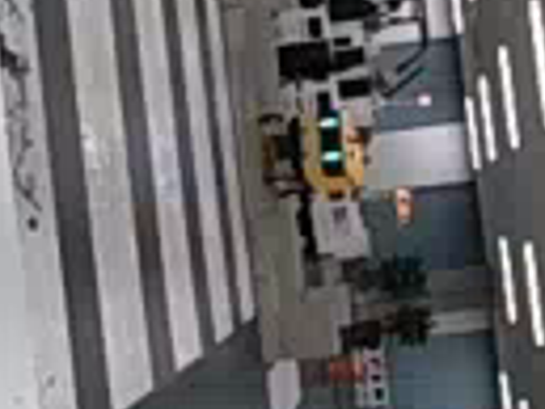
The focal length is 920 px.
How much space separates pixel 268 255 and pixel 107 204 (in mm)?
3653

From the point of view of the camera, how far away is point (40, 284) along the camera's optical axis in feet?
8.628

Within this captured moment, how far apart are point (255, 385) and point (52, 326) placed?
11.430 ft

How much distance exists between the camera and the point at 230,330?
538.1 centimetres

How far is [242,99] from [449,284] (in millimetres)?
4761

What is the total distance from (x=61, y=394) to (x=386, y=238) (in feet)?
27.573

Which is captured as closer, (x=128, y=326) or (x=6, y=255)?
(x=6, y=255)

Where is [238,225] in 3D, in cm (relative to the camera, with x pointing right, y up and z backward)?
(-22.0, -14.1, -612.3)

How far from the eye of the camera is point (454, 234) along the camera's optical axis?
10.707m

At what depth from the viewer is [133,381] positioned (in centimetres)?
337.8

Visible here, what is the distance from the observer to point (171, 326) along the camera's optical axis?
402.6cm

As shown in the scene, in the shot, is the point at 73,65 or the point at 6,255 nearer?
the point at 6,255

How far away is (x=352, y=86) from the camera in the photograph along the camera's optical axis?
31.892ft

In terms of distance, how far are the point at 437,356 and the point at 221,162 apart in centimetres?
577.3

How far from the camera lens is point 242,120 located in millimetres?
6713

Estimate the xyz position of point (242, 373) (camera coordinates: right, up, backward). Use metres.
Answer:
(-0.177, -1.033, -5.623)

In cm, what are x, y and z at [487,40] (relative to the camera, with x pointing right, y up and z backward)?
(224.5, 171.5, -948.8)

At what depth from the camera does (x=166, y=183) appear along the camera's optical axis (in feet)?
14.047

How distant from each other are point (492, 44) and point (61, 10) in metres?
7.107

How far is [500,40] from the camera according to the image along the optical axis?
30.819 ft
